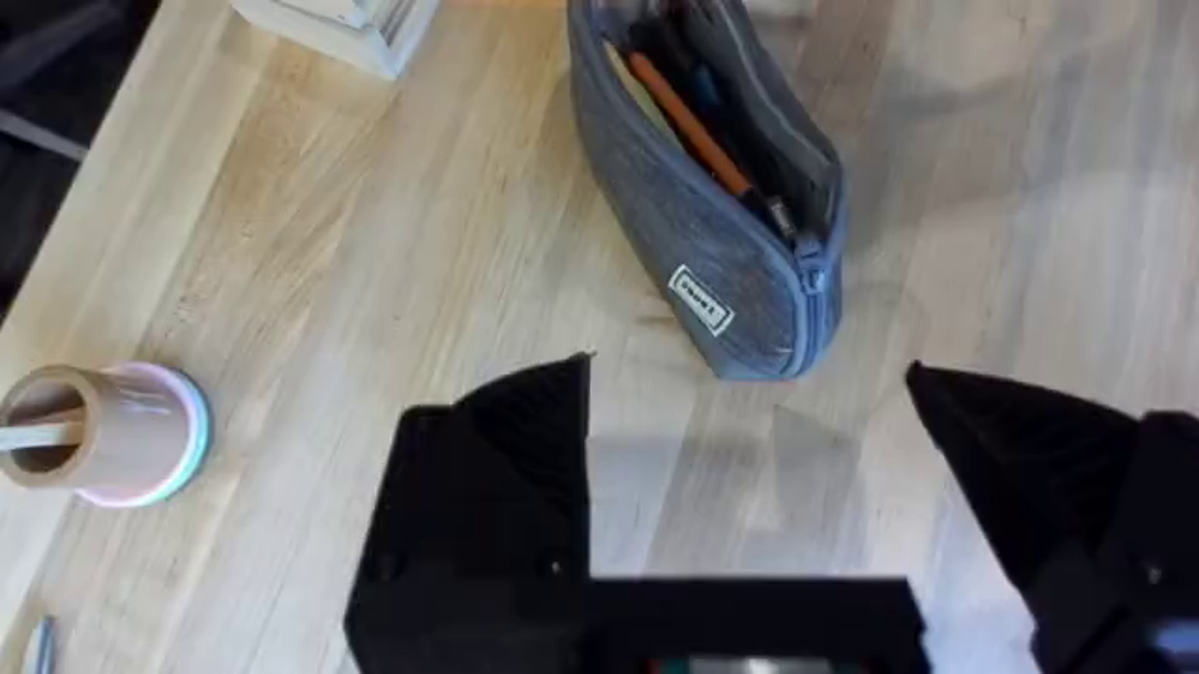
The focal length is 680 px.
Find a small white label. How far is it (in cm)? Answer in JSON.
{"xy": [714, 311], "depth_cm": 34.4}
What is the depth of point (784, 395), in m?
0.374
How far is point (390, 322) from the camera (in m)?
0.395
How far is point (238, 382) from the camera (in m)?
0.393
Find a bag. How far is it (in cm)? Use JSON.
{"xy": [746, 281], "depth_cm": 31.7}
